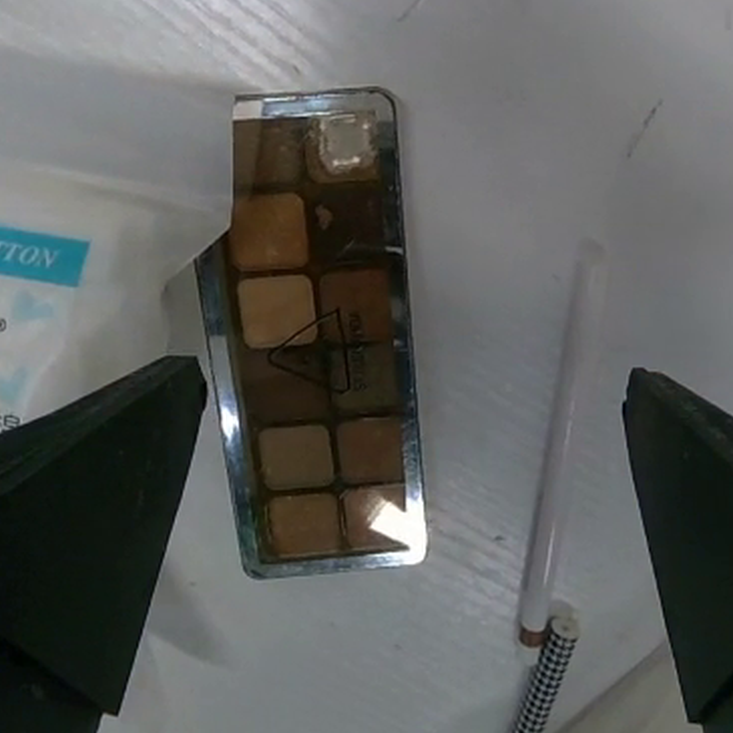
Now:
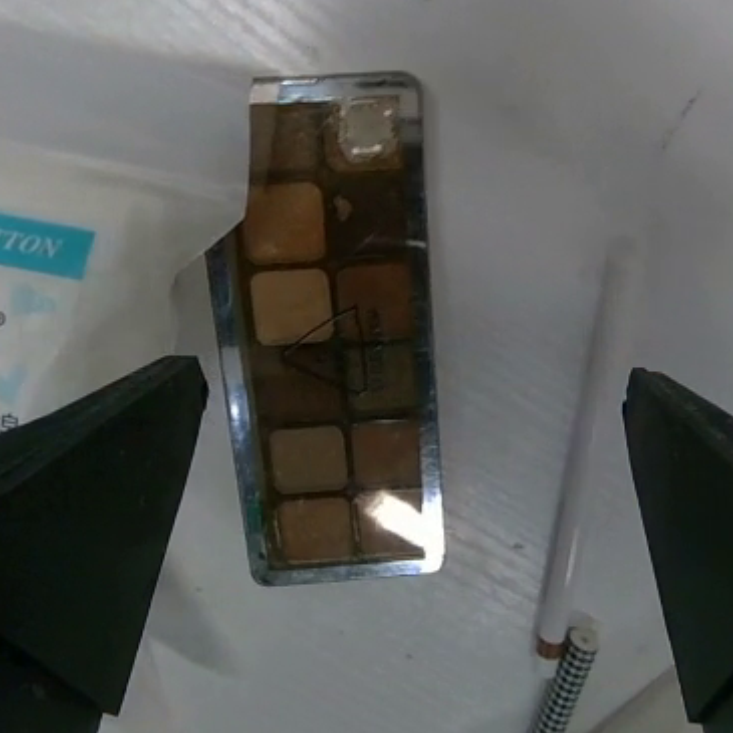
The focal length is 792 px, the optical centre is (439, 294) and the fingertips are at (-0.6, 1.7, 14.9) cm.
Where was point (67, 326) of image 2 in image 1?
[64, 331]
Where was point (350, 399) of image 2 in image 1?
[334, 398]
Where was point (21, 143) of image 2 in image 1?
[19, 160]
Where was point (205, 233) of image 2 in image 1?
[193, 243]
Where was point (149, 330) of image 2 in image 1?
[142, 335]
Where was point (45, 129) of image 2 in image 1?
[42, 147]
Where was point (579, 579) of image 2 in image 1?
[558, 569]
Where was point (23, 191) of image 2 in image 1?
[22, 206]
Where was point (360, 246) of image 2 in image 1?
[341, 252]
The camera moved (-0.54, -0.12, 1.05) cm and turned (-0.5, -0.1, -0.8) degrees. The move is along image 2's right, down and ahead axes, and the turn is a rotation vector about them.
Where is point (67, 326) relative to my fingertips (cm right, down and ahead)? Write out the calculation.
Match in image 1: (64, 331)
Lens distortion: small
Without the rotation = (64, 331) rotated by (0.5, 0.1, 0.8) degrees = (65, 319)
Shift in y = 319 − 326 = -7 px, too small to triangulate
Estimated depth ≈ 15.6 cm
Right of the camera = (x − centre x) × depth / focal length = (67 − 439) × 15.6 / 792 = -7.3 cm
Down from the camera = (y − centre y) × depth / focal length = (326 − 294) × 15.6 / 792 = 0.6 cm
Offset = (right, down, depth) − fingertips = (-7.3, 0.6, 15.6) − (-0.6, 1.7, 14.9) = (-6.7, -1.1, 0.7) cm
Between the fingers? no
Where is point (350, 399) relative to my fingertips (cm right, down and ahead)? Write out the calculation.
Match in image 1: (334, 398)
Lens distortion: small
Without the rotation = (334, 398) rotated by (0.5, 0.1, 0.8) degrees = (334, 389)
Shift in x = 334 − 350 = -16 px
Pixels from centre = 334 − 439 = -105 px
Depth = (focal length × move right − pixels from centre × move ahead) / shift = (792 × (-0.54) − (-105) × 1.05) / (-16) = (-427.68 − (-110.25)) / (-16) = -317.43 / (-16) = 19.8 cm
Right of the camera = (x − centre x) × depth / focal length = (350 − 439) × 19.8 / 792 = -2.2 cm
Down from the camera = (y − centre y) × depth / focal length = (399 − 294) × 19.8 / 792 = 2.6 cm
Offset = (right, down, depth) − fingertips = (-2.2, 2.6, 19.8) − (-0.6, 1.7, 14.9) = (-1.6, 0.9, 4.9) cm
Between the fingers? no
